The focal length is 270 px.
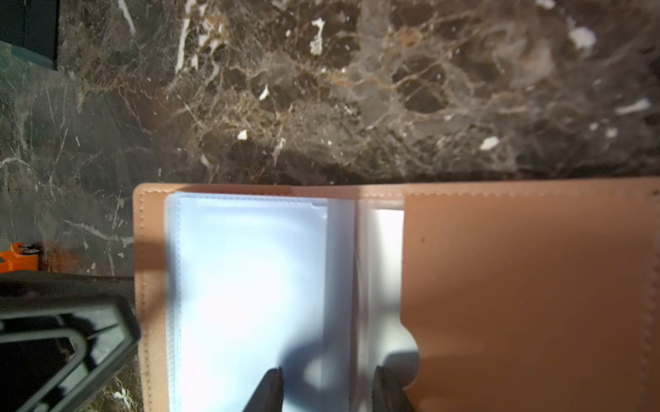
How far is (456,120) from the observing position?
8.5 centimetres

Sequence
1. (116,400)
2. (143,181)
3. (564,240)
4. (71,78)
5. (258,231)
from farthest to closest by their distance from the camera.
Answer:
(71,78) → (116,400) → (143,181) → (258,231) → (564,240)

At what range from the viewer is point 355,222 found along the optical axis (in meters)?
0.09

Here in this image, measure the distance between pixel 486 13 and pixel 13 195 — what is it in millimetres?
486

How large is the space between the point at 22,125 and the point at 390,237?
1.372 feet

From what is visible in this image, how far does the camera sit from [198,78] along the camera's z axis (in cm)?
14.6

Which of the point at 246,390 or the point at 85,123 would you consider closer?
the point at 246,390

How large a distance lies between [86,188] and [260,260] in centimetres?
21.8

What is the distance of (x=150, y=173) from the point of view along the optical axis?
0.556ft

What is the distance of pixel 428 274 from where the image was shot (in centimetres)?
8.0

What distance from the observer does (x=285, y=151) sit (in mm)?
117

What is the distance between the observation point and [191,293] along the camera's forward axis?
95 millimetres

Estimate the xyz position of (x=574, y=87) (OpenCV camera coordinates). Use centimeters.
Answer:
(6.1, -2.8, 7.2)

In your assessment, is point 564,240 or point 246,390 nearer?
point 564,240

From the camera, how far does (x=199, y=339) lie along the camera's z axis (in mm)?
94

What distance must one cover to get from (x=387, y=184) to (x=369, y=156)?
1.4 centimetres

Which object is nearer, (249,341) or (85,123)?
(249,341)

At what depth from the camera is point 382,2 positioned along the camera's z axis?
0.10m

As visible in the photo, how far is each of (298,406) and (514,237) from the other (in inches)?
3.25

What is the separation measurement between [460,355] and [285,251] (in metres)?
0.06

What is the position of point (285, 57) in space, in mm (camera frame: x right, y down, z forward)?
(-18, -57, 117)

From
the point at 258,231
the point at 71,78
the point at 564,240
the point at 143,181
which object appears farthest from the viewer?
the point at 71,78

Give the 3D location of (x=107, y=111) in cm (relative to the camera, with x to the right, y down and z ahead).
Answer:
(-15.8, -6.2, 19.6)
